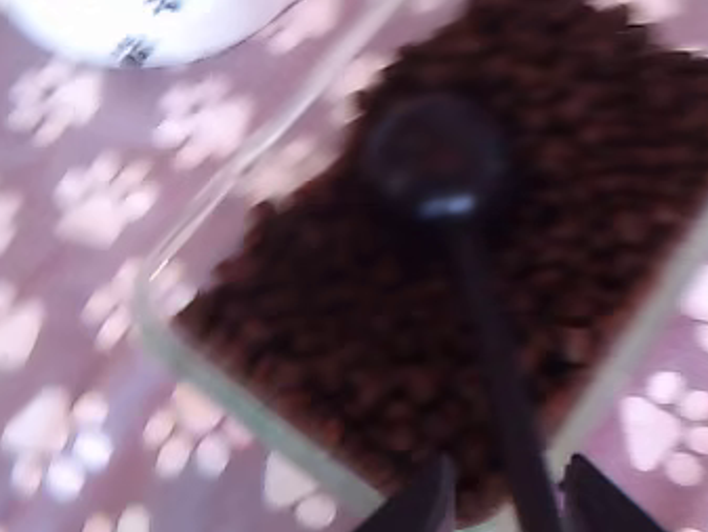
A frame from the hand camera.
How much distance lies between the cat food at column 501, row 261 and pixel column 129, row 455, point to point?
Roughly 0.126 metres in a straight line.
Tell me the distance from the viewpoint to the cat food at column 501, row 261.
0.265 metres or so.
Tell me if the spoon at column 440, row 165 is beyond 0.6 metres from the camera. Write 1 for yes and 0 for no.
0
